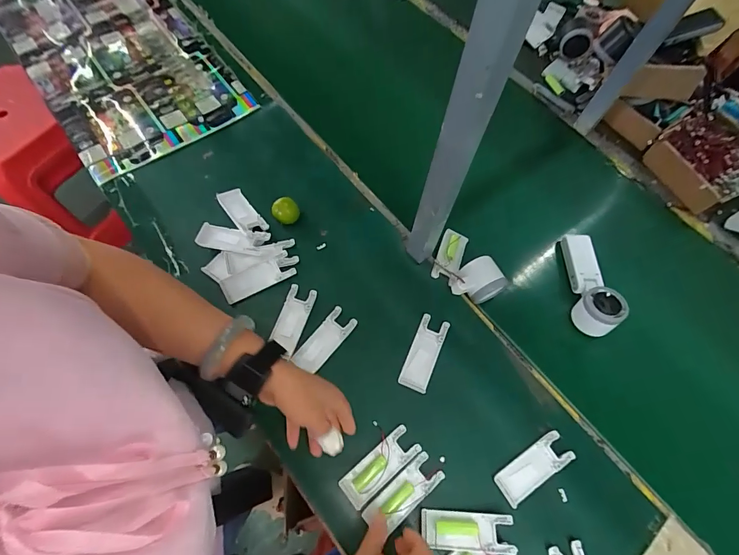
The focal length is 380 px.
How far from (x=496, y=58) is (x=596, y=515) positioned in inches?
20.84

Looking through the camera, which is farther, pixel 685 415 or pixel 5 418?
pixel 685 415

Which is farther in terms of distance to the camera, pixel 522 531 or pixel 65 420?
pixel 522 531

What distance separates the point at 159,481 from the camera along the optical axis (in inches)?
9.55

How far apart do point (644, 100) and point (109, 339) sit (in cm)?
83.7

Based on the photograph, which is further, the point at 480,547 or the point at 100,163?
the point at 100,163

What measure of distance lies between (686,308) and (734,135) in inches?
13.03

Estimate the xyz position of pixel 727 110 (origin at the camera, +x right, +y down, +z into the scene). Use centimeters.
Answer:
(66.4, -30.8, 71.1)

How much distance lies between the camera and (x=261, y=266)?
0.579 metres

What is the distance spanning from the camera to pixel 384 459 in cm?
48.6

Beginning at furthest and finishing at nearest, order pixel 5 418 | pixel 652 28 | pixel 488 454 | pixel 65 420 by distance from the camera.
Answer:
pixel 652 28, pixel 488 454, pixel 65 420, pixel 5 418

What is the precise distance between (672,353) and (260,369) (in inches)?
24.98

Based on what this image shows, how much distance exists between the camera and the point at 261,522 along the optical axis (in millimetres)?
1072

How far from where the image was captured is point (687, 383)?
23.82 inches

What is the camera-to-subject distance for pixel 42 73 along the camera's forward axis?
2.536 feet

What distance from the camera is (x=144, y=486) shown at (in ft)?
0.765

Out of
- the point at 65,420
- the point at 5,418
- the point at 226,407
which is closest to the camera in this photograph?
the point at 5,418

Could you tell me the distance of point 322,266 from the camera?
0.588 metres

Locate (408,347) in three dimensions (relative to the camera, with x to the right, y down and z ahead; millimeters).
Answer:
(54, 98, 539)

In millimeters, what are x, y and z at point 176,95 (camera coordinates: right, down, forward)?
(-373, -351, 742)

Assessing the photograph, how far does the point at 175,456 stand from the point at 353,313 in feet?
1.051

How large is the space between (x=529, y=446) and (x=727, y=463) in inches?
13.43

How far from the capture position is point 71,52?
803 mm
